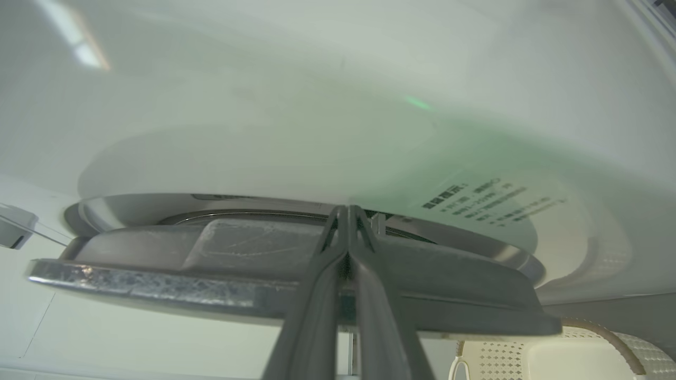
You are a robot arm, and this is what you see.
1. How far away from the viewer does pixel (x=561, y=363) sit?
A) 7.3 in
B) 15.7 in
B
